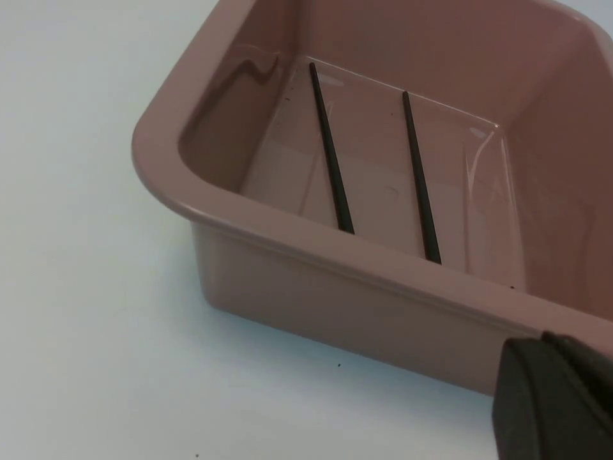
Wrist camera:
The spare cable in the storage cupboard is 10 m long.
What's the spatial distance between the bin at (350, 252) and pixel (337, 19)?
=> Around 10.2 inches.
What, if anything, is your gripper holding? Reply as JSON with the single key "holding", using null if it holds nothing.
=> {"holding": null}
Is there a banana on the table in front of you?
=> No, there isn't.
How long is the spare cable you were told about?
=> The spare cable is 10 m long.
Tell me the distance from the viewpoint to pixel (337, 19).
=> Pixel (337, 19) sits about 15.2 inches away.
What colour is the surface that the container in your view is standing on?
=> White or pale grey
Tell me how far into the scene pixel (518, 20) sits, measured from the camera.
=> Maybe 14.6 inches.
